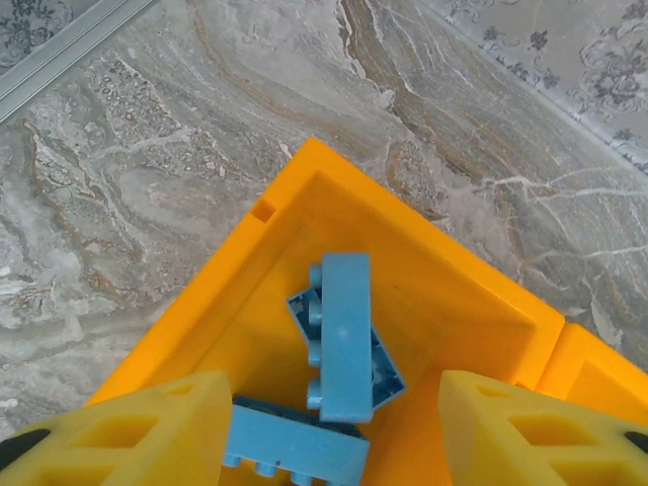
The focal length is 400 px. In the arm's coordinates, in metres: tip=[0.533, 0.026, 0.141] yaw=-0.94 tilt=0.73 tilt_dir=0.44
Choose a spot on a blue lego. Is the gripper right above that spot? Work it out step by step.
Blue lego: pixel (279, 437)
Spot straight below the gripper: (296, 372)
Gap right in the picture ~ -0.009 m
Gap up in the picture ~ -0.024 m
Picture right, in the arm's axes = (cos(yaw), sin(yaw)) = (cos(-0.94), sin(-0.94)) = (0.590, -0.808)
Picture up, in the arm's axes = (-sin(yaw), cos(yaw)) = (0.808, 0.590)
Move = gap right * picture right + gap up * picture up = -0.009 * (0.590, -0.808) + (-0.024) * (0.808, 0.590) = (-0.025, -0.007) m
Target = tip + move = (0.533, 0.026) + (-0.025, -0.007) = (0.508, 0.019) m
Distance to move = sqrt((-0.025)**2 + (-0.007)**2) = 0.026 m
Lined up (within 0.02 m)? 0.026 >= 0.02, so no
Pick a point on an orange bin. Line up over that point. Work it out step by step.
Orange bin: pixel (449, 313)
Spot straight below the gripper: (296, 372)
Gap right in the picture ~ 0.069 m
Gap up in the picture ~ 0.028 m
Picture right, in the arm's axes = (cos(yaw), sin(yaw)) = (cos(-0.94), sin(-0.94)) = (0.590, -0.808)
Picture up, in the arm's axes = (-sin(yaw), cos(yaw)) = (0.808, 0.590)
Move = gap right * picture right + gap up * picture up = 0.069 * (0.590, -0.808) + 0.028 * (0.808, 0.590) = (0.063, -0.039) m
Target = tip + move = (0.533, 0.026) + (0.063, -0.039) = (0.596, -0.013) m
Distance to move = sqrt(0.063**2 + (-0.039)**2) = 0.074 m
Lined up already (within 0.02 m)? 0.074 >= 0.02, so no
